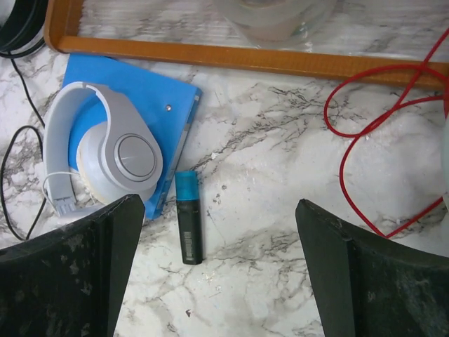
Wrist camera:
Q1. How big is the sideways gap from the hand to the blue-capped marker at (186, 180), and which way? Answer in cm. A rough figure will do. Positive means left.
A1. +4

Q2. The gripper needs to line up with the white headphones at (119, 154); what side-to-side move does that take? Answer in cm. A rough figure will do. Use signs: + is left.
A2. +9

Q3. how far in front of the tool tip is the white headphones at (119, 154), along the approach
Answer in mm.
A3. 95

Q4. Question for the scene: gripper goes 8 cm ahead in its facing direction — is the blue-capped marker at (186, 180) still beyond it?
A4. yep

